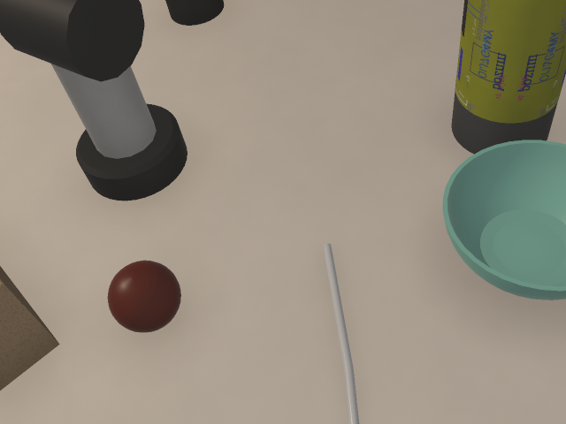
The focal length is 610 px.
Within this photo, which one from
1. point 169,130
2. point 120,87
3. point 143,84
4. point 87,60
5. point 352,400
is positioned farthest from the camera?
point 143,84

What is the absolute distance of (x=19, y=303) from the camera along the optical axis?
1.256ft

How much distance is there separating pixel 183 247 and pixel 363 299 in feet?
0.471

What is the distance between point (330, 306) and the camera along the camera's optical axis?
0.419 meters

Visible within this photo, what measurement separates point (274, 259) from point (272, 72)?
0.214 metres

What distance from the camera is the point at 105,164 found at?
0.486 metres

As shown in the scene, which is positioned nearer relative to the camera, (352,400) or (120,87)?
(352,400)

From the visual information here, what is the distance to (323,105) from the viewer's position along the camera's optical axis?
0.545 m

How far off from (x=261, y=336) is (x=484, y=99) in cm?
23.1

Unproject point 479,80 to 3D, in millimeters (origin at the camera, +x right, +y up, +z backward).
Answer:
(139, 93, -432)

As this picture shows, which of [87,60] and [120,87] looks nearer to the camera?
[87,60]

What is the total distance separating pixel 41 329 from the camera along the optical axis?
408 millimetres

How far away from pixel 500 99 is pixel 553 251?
11.2cm

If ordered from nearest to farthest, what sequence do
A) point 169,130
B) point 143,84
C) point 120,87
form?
point 120,87, point 169,130, point 143,84

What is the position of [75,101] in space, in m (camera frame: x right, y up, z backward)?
(-0.151, 0.081, -0.446)

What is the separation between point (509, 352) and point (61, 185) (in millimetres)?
379

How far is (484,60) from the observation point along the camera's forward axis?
1.369 ft

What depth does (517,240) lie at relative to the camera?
426 mm

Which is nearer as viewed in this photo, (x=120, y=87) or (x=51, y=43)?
(x=51, y=43)

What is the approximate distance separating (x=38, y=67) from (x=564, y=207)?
0.522 m

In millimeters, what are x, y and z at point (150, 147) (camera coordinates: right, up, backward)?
(-106, 51, -490)

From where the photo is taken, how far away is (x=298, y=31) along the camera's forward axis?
619 millimetres

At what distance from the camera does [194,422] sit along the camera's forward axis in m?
0.381
